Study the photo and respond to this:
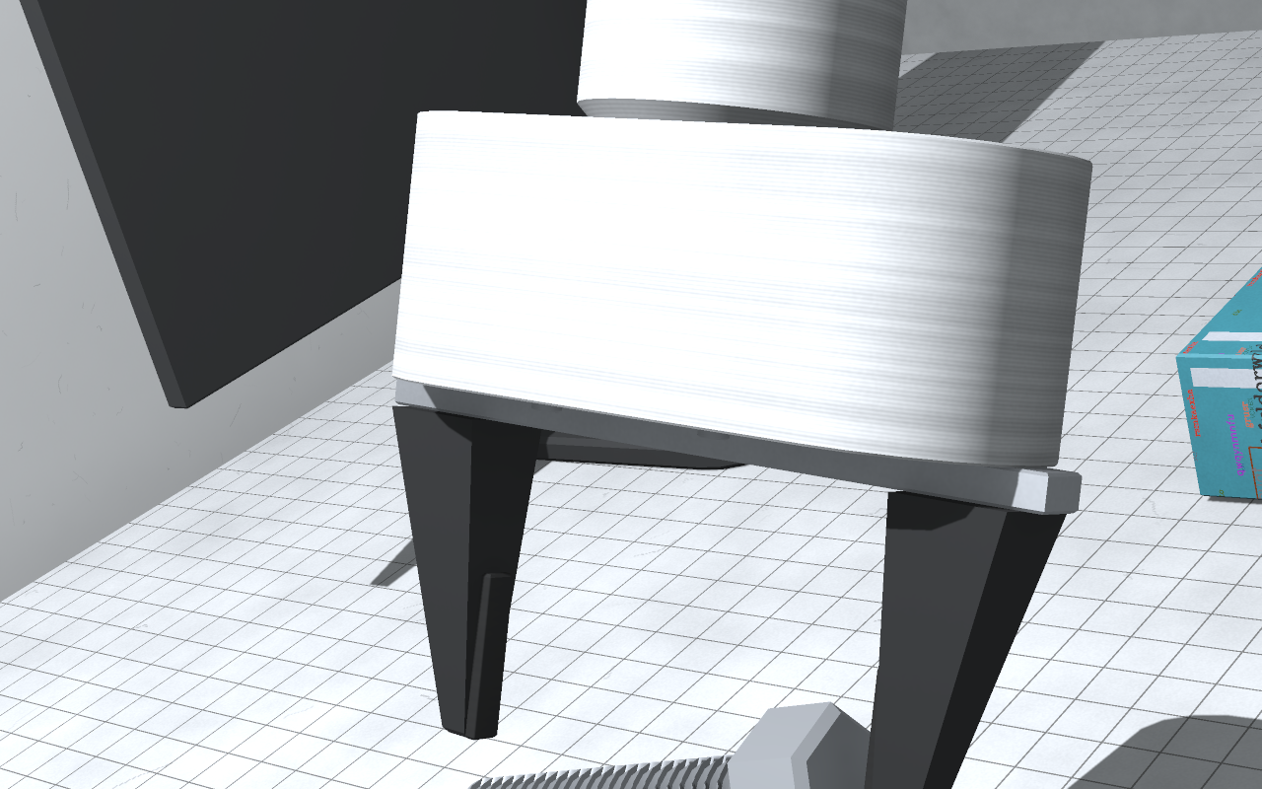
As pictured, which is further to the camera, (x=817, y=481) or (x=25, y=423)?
(x=25, y=423)

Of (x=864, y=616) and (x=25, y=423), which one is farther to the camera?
(x=25, y=423)

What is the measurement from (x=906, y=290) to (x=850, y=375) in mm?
14

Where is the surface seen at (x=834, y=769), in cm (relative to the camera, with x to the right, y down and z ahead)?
(3.1, 5.7, 32.2)

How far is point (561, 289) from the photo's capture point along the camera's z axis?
1.084 ft

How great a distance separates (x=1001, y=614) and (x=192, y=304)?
1.232 feet

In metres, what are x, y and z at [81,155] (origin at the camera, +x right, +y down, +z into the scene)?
(-0.157, -0.068, 0.605)

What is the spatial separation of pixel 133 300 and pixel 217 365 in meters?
0.033

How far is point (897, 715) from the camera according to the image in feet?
1.026

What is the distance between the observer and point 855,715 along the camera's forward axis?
56.3 cm

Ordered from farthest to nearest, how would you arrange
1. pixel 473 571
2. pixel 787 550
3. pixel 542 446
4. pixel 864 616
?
pixel 542 446 → pixel 787 550 → pixel 864 616 → pixel 473 571

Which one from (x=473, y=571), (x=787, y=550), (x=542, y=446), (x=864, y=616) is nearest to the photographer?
(x=473, y=571)

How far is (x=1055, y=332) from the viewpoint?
305 mm

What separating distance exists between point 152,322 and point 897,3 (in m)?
0.345

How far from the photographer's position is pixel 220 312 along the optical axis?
0.638 metres

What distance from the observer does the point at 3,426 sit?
793 millimetres

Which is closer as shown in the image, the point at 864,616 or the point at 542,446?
the point at 864,616

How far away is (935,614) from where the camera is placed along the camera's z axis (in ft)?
1.007

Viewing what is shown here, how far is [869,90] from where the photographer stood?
325 mm

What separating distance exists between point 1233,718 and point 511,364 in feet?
0.849

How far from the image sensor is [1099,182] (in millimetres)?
910

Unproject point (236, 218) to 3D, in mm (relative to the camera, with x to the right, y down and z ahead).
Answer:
(-120, -54, 642)
